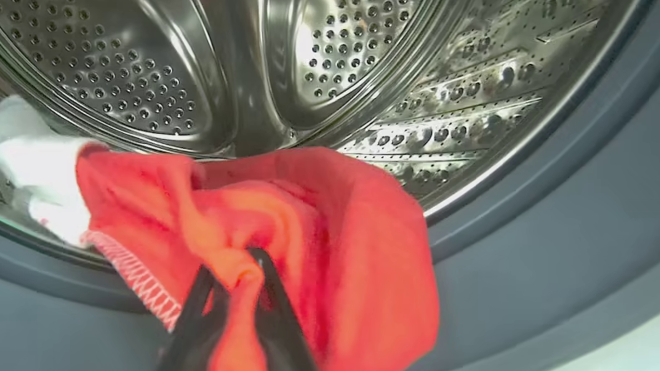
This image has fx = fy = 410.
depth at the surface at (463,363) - 13.8 centimetres.
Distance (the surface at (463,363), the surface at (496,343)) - 1.2 centimetres.
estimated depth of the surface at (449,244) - 16.4 centimetres.
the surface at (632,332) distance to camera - 14.6 centimetres.
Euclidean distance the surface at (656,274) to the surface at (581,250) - 1.8 centimetres.
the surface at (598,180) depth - 14.0 centimetres.
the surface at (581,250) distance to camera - 13.7 centimetres.
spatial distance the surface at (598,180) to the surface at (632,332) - 5.3 centimetres.
